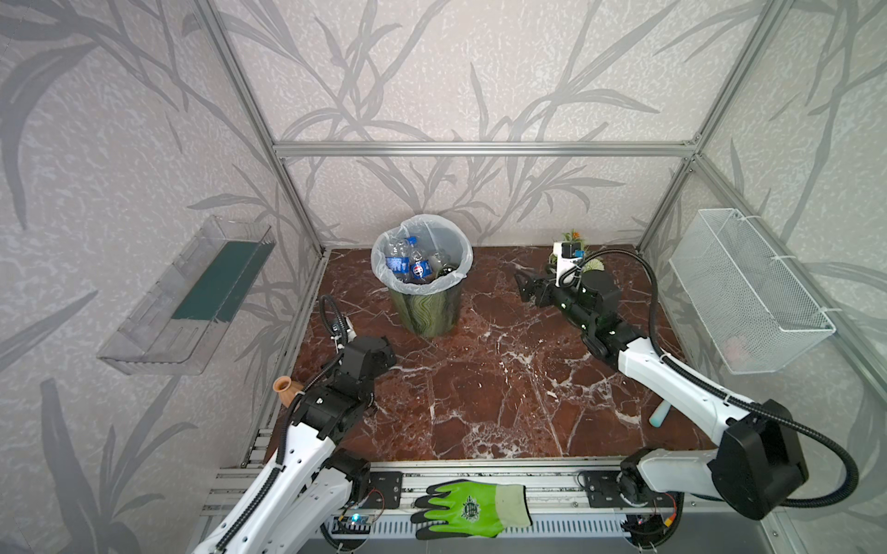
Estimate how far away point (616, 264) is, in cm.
119.1
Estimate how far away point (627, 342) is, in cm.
58.1
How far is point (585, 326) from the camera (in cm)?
64.8
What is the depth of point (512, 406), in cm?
87.0
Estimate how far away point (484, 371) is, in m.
0.936
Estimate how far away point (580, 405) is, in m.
0.874
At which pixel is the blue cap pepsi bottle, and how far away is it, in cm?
(421, 269), 91.7 cm
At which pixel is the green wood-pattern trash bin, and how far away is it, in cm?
(432, 315), 90.4 cm
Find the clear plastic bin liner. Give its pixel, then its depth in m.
(433, 232), 0.946 m
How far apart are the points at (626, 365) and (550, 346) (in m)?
0.422
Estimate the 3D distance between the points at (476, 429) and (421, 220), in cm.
55.6
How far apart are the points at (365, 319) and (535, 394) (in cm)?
54.3
